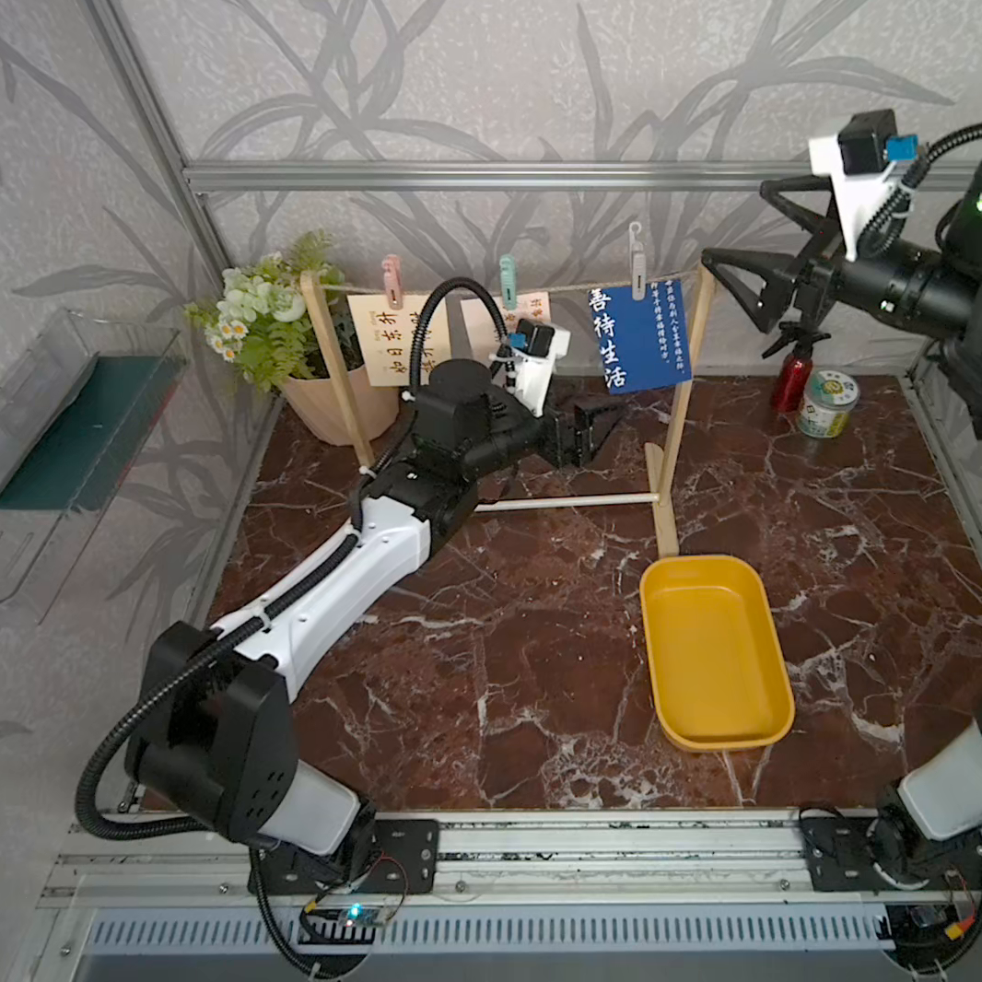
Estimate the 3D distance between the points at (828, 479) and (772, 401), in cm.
17.2
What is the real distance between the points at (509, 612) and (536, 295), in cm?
45.8
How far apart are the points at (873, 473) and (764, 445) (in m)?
0.176
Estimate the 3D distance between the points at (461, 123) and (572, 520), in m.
0.587
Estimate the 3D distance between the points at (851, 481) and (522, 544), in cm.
53.4
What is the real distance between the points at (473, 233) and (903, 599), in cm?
83.2
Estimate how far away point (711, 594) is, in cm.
94.0
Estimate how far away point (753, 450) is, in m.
1.130
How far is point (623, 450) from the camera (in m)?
1.121
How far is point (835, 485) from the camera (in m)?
1.078
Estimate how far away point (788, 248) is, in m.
1.081
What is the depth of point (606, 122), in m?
0.927
